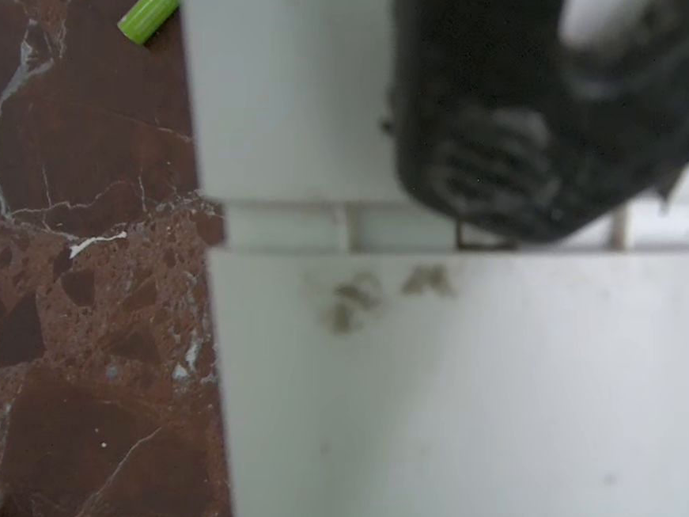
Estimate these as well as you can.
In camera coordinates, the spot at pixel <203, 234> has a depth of 23.8 cm.
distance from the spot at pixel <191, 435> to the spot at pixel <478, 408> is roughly 20.3 cm
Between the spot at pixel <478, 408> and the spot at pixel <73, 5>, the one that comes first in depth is the spot at pixel <478, 408>.
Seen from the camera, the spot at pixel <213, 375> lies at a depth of 23.0 cm.
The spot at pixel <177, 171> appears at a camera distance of 24.5 cm.
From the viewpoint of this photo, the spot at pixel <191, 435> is 23.1 cm away.
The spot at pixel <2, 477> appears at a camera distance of 26.5 cm.
